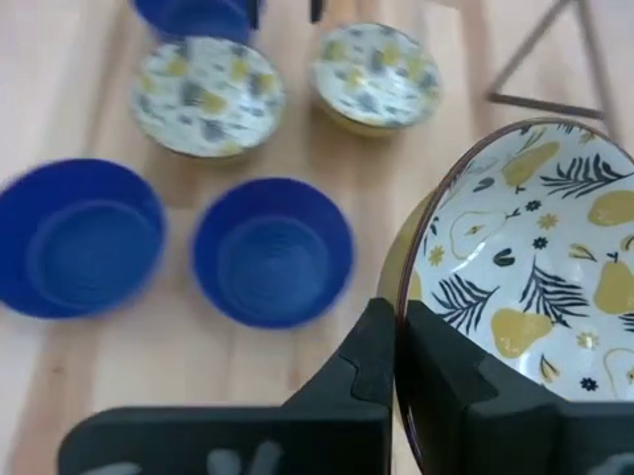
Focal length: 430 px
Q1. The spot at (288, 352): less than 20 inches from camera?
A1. Yes

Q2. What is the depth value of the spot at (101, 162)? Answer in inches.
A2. About 13 inches from the camera.

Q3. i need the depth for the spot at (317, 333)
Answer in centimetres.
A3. Somewhere near 34 centimetres.

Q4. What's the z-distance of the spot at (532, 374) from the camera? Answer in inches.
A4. Around 6 inches.

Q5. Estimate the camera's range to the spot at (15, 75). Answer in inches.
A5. It's 16 inches away.

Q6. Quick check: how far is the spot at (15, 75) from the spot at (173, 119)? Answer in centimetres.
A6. Best guess: 15 centimetres.

